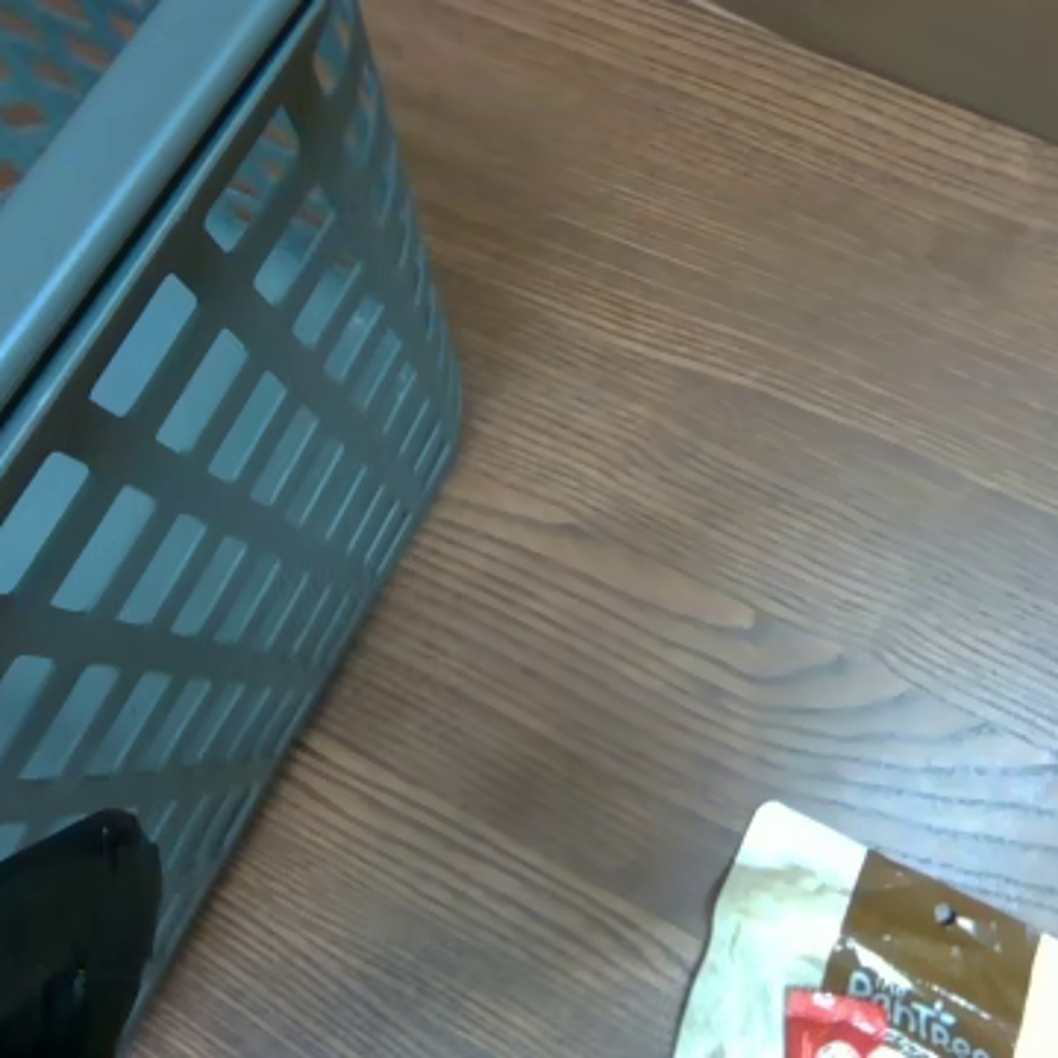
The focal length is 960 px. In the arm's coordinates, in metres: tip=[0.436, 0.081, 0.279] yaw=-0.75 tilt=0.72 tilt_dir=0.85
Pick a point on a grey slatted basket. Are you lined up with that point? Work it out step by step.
Grey slatted basket: at (33, 442)
Spot straight below the gripper: (666, 813)
Gap right in the image ≈ -0.098 m
Gap up in the image ≈ 0.059 m
Image right, in the arm's axes = (cos(yaw), sin(yaw)) = (cos(-0.75), sin(-0.75)) = (0.732, -0.682)
Image up, in the arm's axes = (-sin(yaw), cos(yaw)) = (0.682, 0.732)
Move = gap right × image right + gap up × image up = -0.098 × (0.732, -0.682) + 0.059 × (0.682, 0.732) = (-0.031, 0.110) m
New position = tip + move = (0.436, 0.081) + (-0.031, 0.110) = (0.405, 0.191) m
Distance to move = √((-0.031)² + 0.110²) = 0.114 m
Lined up (within 0.02 m)? 0.114 ≥ 0.02, so no
